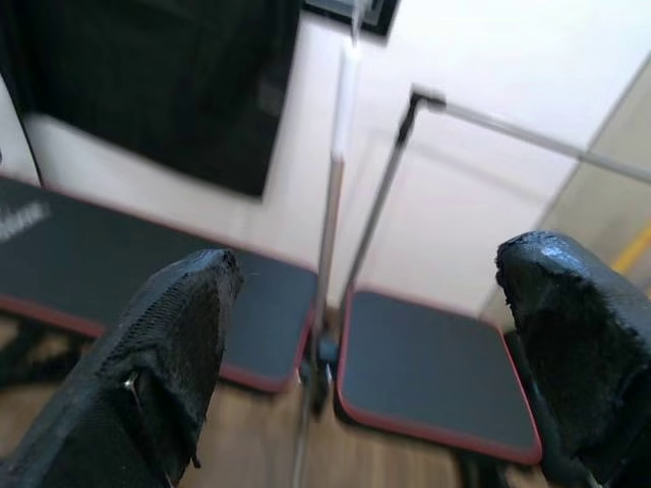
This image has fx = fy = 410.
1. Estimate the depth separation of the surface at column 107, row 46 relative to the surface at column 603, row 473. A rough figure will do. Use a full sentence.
From the viewpoint, the surface at column 107, row 46 is farther than the surface at column 603, row 473 by approximately 84 cm.
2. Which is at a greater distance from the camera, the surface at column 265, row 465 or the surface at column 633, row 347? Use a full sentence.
Comparing the surface at column 633, row 347 and the surface at column 265, row 465, the more distant object is the surface at column 265, row 465.
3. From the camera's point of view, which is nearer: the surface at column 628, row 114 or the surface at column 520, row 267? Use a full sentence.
Measured from the camera, the closer of the surface at column 628, row 114 and the surface at column 520, row 267 is the surface at column 520, row 267.
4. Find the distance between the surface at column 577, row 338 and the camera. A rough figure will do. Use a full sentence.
In camera coordinates, the surface at column 577, row 338 has a depth of 7 cm.
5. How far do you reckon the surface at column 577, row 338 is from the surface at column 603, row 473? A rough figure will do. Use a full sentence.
A straight line from the surface at column 577, row 338 to the surface at column 603, row 473 would be 2 cm long.
